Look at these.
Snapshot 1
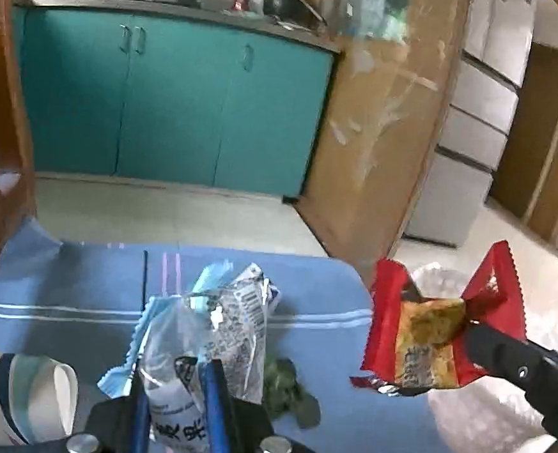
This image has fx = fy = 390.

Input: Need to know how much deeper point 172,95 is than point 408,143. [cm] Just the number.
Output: 30.3
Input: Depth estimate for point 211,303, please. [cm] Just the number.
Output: 13.8
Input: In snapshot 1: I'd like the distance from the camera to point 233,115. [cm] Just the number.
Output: 160.2
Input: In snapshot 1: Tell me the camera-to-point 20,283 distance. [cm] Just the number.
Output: 32.2
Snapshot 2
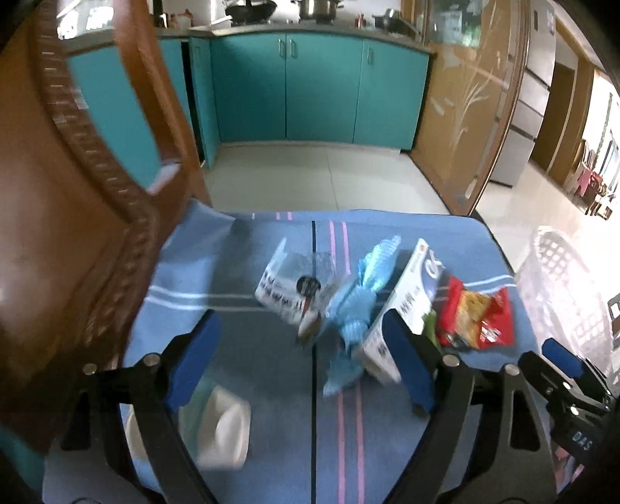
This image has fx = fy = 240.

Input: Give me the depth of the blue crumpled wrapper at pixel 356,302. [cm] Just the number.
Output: 18.4
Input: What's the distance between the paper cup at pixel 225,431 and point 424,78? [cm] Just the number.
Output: 165.9
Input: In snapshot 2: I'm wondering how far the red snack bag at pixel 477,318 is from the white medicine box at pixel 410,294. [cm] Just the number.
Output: 8.0
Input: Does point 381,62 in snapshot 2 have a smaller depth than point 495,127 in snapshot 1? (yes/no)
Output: Yes
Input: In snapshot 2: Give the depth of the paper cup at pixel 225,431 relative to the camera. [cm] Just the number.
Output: 10.2
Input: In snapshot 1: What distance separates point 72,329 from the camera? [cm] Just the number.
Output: 29.6
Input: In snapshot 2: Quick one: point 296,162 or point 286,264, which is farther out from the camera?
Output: point 296,162
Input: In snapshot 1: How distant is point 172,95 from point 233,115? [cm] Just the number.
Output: 26.5
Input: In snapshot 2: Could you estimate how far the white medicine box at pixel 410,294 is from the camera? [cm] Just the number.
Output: 17.9
